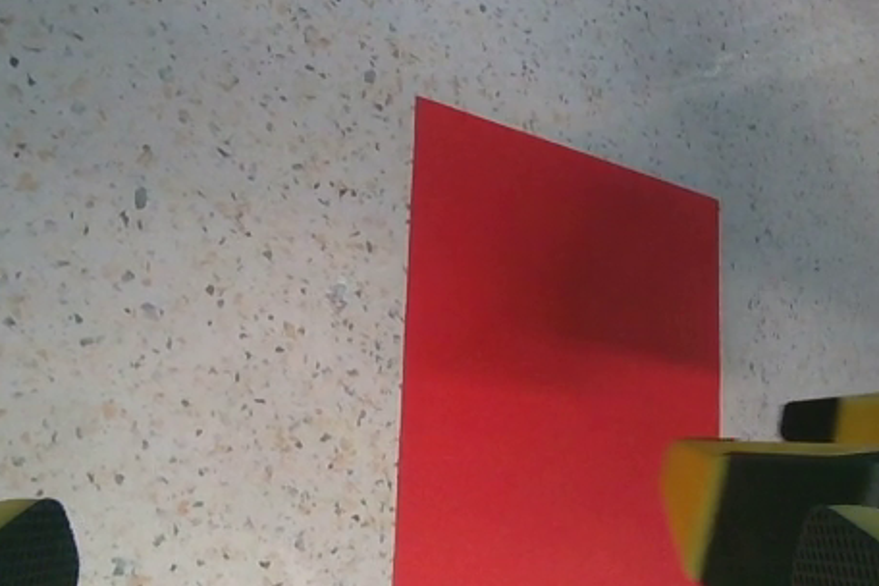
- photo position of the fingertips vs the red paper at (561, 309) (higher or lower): lower
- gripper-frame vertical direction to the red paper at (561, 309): down
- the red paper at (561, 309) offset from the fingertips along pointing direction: 185 mm
